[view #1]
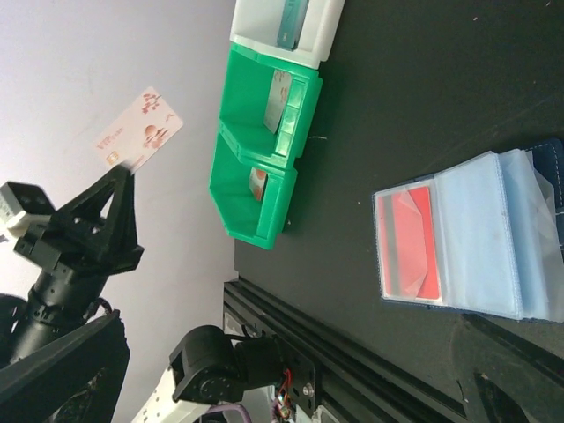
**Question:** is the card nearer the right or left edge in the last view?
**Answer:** Left

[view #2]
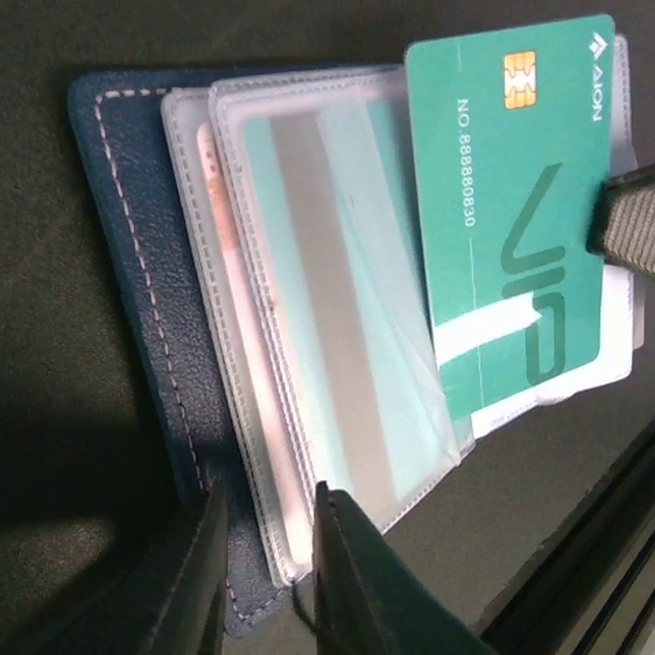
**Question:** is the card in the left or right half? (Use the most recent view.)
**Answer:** Right

